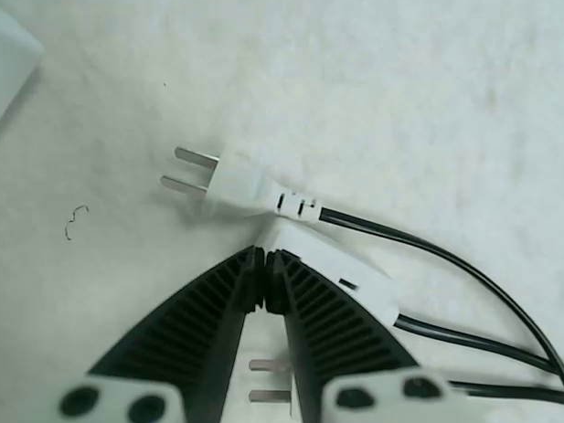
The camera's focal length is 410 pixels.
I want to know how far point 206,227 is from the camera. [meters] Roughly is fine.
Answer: About 0.16 m
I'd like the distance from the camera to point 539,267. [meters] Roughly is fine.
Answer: About 0.16 m
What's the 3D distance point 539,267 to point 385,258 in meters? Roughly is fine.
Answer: About 0.06 m
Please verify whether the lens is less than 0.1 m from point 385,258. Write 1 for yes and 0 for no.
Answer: 0
